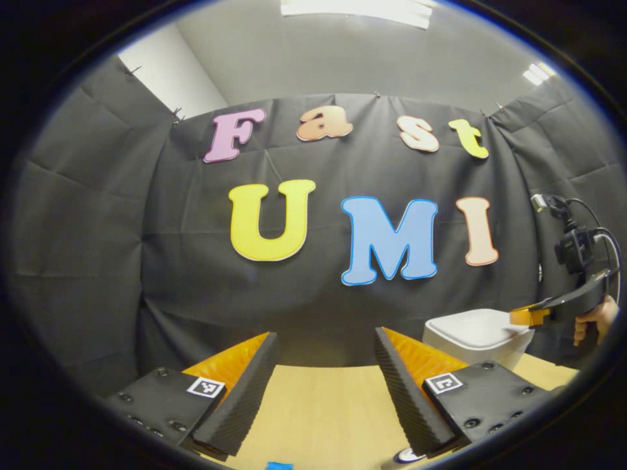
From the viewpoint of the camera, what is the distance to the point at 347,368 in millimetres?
592

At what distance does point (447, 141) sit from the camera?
1.874 ft

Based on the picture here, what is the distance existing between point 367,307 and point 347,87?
77.22 inches

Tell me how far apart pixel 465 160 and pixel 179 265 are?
1.127 metres

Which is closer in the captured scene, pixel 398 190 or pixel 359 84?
pixel 398 190

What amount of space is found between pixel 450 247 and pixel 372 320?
1.204 ft

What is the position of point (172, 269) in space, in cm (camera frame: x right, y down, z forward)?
(-55.2, 14.6, 67.1)

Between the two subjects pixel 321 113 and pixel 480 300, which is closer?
pixel 480 300

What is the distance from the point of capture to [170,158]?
2.409 feet

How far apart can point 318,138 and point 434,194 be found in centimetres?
45.9

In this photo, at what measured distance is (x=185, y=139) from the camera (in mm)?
743

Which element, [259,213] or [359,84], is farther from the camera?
[359,84]

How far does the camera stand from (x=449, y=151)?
571 millimetres

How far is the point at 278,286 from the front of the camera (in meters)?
0.631

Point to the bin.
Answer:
[476,329]

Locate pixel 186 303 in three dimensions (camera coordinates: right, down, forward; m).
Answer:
(-0.490, 0.292, 0.654)

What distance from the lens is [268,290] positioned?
0.632 meters

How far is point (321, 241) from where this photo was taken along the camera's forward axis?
24.85 inches
